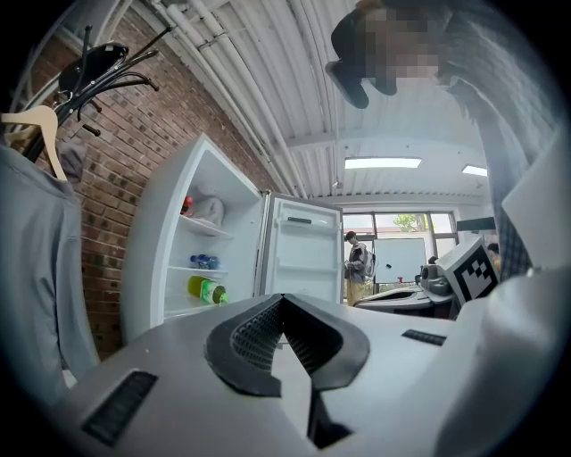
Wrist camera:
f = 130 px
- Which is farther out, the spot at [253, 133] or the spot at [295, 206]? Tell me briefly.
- Farther: the spot at [253, 133]
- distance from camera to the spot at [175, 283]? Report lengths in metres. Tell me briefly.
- Close to 0.54 metres.
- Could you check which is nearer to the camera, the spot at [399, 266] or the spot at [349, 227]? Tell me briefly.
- That would be the spot at [399, 266].
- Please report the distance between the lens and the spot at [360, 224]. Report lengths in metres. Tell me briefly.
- About 2.70 metres from the camera.
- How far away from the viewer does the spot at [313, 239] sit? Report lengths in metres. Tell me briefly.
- Around 0.72 metres.
